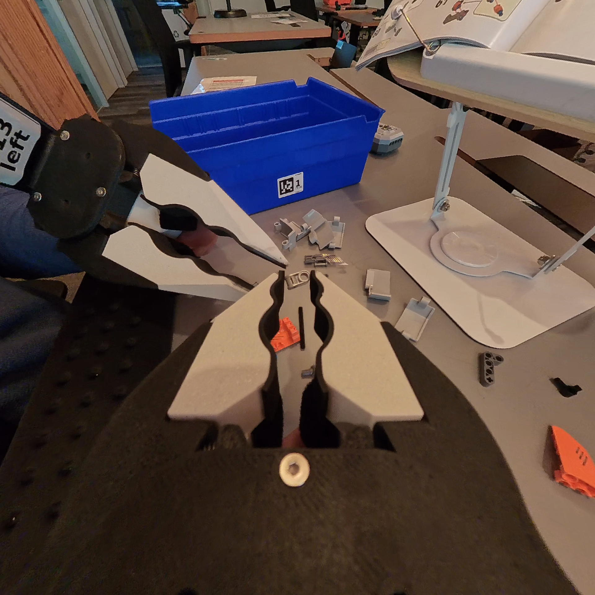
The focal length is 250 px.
the white book stand at (482, 289) depth (from camera) (centimetres): 27.0
depth reading for the orange panel at (573, 463) (centimetres): 16.6
pixel (401, 226) vs the black axle at (301, 328) nearer: black axle at (301, 328)
